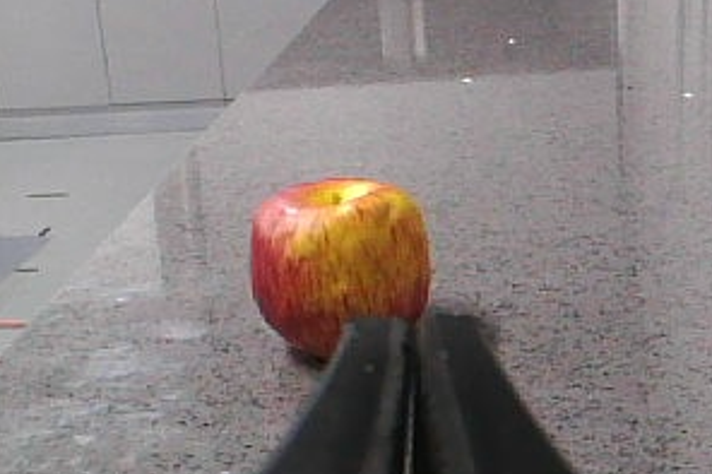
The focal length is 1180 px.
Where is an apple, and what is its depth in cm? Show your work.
Location: (342, 263)
Endpoints: (251, 281), (429, 252)
Apparent size = √((429 - 251)² + (281 - 252)²) = 180 px
Actual size ≈ 7.0 cm
Distance = focal length × actual size / apparent size = 1180 × 7.0 / 180 = 45.9 cm
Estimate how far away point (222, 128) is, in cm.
83.0
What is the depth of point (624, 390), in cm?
42.5
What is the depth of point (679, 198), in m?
0.62
